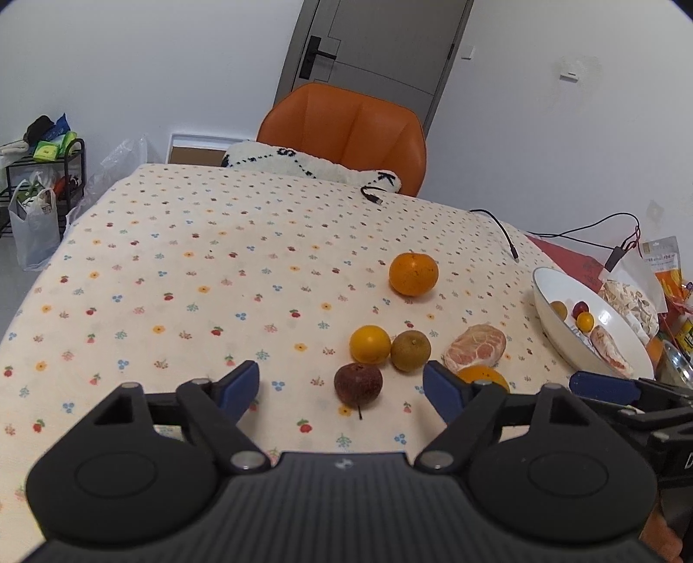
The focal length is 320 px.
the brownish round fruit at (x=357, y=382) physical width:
26 mm
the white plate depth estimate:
354 mm
